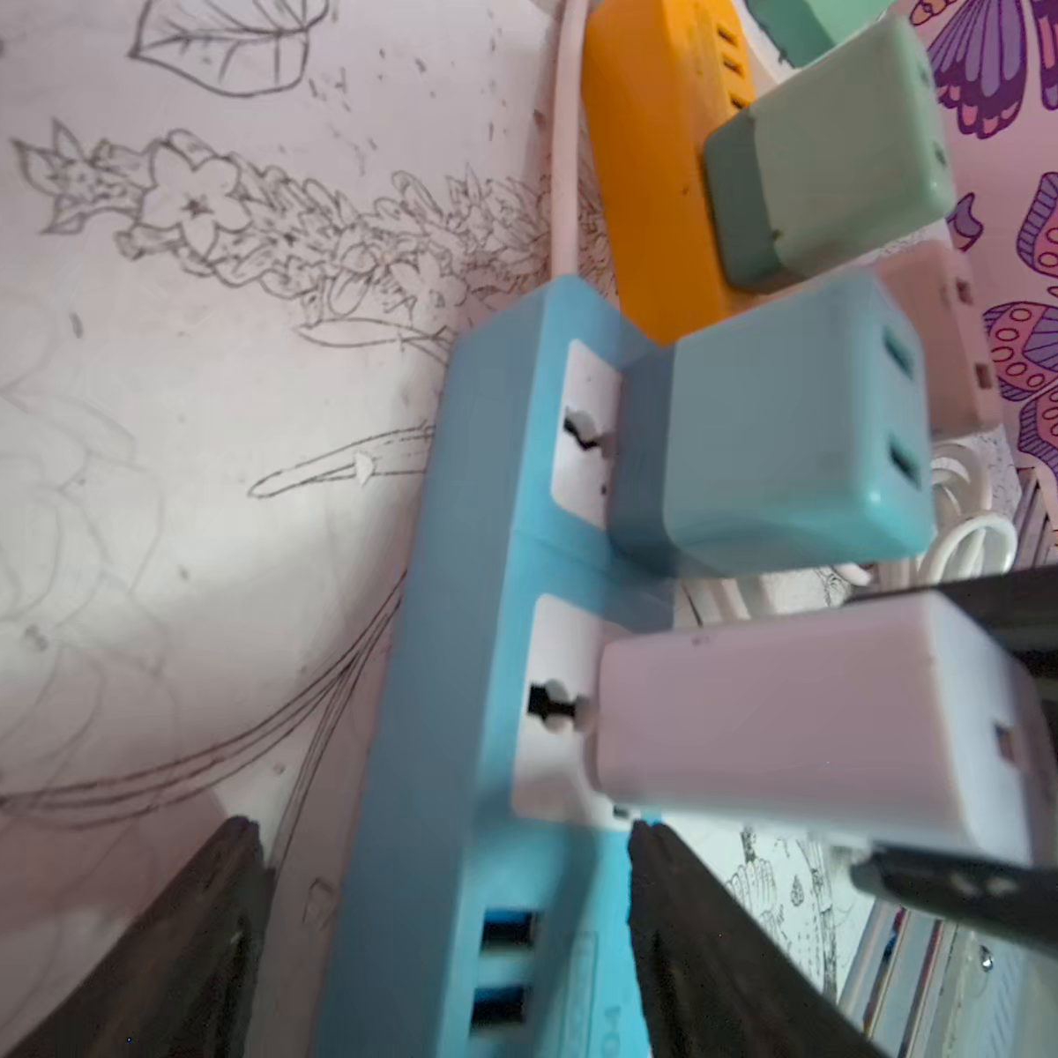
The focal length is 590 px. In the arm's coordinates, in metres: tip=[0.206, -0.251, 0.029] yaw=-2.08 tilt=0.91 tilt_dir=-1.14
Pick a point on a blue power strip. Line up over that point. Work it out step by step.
Blue power strip: at (480, 949)
Going straight down, the gripper lands at: (452, 853)
Offset right in the picture ~ -0.003 m
Offset up in the picture ~ -0.010 m
Picture right, in the arm's axes = (cos(yaw), sin(yaw)) = (cos(-2.08), sin(-2.08)) = (-0.487, -0.873)
Picture up, in the arm's axes = (-sin(yaw), cos(yaw)) = (0.873, -0.487)
Move = offset right * picture right + offset up * picture up = -0.003 * (-0.487, -0.873) + (-0.010) * (0.873, -0.487) = (-0.007, 0.007) m
Goal = tip + move = (0.206, -0.251) + (-0.007, 0.007) = (0.199, -0.244) m
Length of the move = sqrt((-0.007)**2 + 0.007**2) = 0.010 m
Lined up already (within 0.02 m)? 0.010 < 0.02, so yes
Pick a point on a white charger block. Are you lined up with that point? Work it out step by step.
White charger block: at (857, 718)
Going straight down, the gripper lands at: (452, 853)
Offset right in the picture ~ 0.023 m
Offset up in the picture ~ 0.021 m
Picture right, in the arm's axes = (cos(yaw), sin(yaw)) = (cos(-2.08), sin(-2.08)) = (-0.487, -0.873)
Picture up, in the arm's axes = (-sin(yaw), cos(yaw)) = (0.873, -0.487)
Move = offset right * picture right + offset up * picture up = 0.023 * (-0.487, -0.873) + 0.021 * (0.873, -0.487) = (0.007, -0.030) m
Goal = tip + move = (0.206, -0.251) + (0.007, -0.030) = (0.213, -0.281) m
Length of the move = sqrt(0.007**2 + (-0.030)**2) = 0.031 m
Lined up (within 0.02 m)? 0.031 >= 0.02, so no
